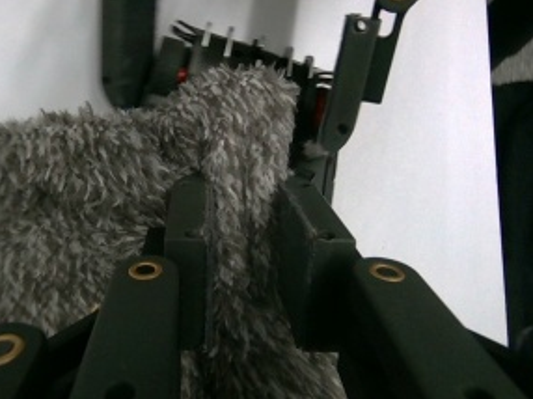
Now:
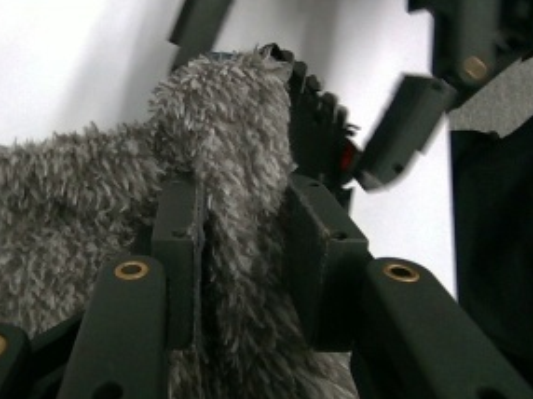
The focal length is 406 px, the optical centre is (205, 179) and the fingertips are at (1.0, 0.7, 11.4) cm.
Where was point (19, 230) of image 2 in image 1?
out of view
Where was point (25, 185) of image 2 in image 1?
[3, 167]
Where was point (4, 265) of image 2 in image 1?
out of view
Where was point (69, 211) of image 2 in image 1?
[51, 200]
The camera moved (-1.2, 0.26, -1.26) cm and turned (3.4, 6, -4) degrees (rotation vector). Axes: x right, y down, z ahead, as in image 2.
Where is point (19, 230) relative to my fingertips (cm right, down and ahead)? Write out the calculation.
In image 1: out of view, so can't triangulate
Estimated depth ≈ 11.1 cm
Right of the camera = (x - centre x) * depth / focal length = (19 - 205) * 11.1 / 406 = -5.1 cm
Down from the camera = (y - centre y) * depth / focal length = (230 - 179) * 11.1 / 406 = 1.4 cm
From the fingertips = (right, down, depth) - fingertips = (-5.1, 1.4, 11.1) - (1.0, 0.7, 11.4) = (-6.1, 0.7, -0.3) cm
Would closing now pinch that exact spot? no
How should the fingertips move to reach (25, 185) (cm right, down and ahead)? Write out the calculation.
In image 1: (3, 167)
Lens distortion: small
Corrected for the turn = (3, 167) rotated by (-3.4, -6, 4) degrees = (-52, 175)
Parallax in x = -52 - 25 = -77 px
Pixels from centre = -52 - 205 = -257 px
Depth = (focal length * move right - pixels from centre * move ahead) / parallax = (406 * (-1.2) - (-257) * (-1.26)) / (-77) = (-487.2 - 323.82) / (-77) = -811.02 / (-77) = 10.5 cm
Right of the camera = (x - centre x) * depth / focal length = (25 - 205) * 10.5 / 406 = -4.7 cm
Down from the camera = (y - centre y) * depth / focal length = (185 - 179) * 10.5 / 406 = 0.2 cm
From the fingertips = (right, down, depth) - fingertips = (-4.7, 0.2, 10.5) - (1.0, 0.7, 11.4) = (-5.7, -0.5, -0.9) cm
Would closing now pinch that exact spot? no
